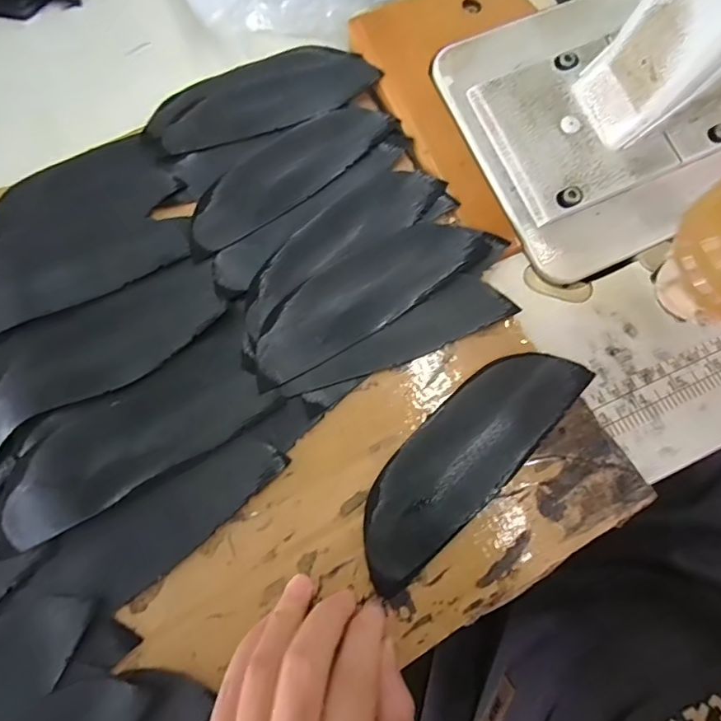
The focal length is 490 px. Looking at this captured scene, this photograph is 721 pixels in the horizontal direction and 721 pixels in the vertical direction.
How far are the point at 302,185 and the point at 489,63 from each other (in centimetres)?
14.7

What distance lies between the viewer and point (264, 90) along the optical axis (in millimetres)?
327

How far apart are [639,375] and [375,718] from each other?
0.217m

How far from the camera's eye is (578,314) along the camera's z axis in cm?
28.5

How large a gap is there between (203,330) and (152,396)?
0.044 metres

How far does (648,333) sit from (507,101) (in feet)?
0.544

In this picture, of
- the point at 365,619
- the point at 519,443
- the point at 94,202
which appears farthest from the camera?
the point at 94,202

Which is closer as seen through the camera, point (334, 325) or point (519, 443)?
point (519, 443)

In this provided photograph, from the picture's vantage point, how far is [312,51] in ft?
1.089

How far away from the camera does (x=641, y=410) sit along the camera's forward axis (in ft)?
0.879

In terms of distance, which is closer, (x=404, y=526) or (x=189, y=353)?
(x=404, y=526)

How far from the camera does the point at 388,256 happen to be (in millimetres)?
289

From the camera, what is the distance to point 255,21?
322 mm

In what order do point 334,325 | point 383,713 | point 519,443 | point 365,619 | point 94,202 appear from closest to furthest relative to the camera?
point 383,713, point 365,619, point 519,443, point 334,325, point 94,202

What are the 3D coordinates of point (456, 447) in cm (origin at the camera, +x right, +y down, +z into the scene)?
(5.1, 4.5, 25.4)

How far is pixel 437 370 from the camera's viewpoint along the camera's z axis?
270mm

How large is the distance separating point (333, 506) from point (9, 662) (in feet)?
0.527

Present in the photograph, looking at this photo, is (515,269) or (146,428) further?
(515,269)

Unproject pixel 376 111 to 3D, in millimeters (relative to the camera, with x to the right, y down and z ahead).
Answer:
(11, -164, 315)

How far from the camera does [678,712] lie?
25.9 centimetres

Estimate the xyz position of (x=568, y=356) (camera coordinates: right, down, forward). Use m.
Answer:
(0.120, -0.003, 0.277)

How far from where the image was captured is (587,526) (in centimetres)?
24.7

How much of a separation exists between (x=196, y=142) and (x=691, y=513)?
1.588ft
